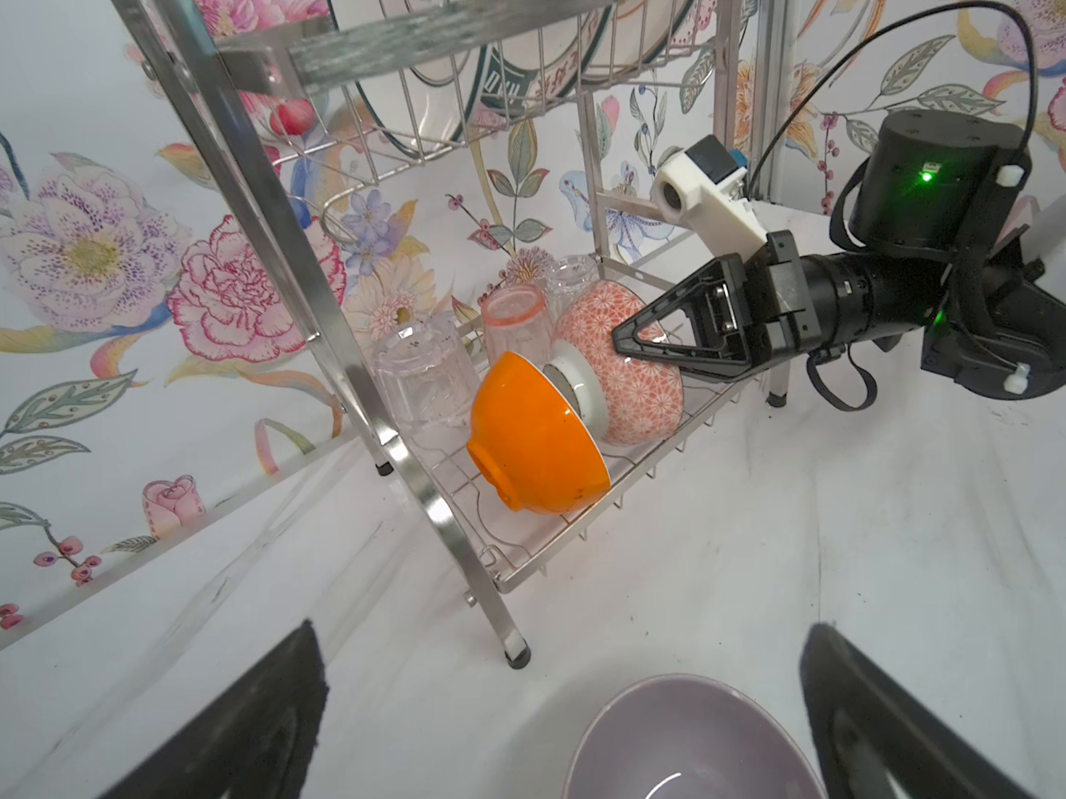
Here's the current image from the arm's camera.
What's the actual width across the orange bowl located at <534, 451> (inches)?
roughly 2.7in
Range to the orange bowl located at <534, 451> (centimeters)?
Looks like 29.5cm.
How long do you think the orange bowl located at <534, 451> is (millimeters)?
I make the orange bowl located at <534, 451> about 99mm.
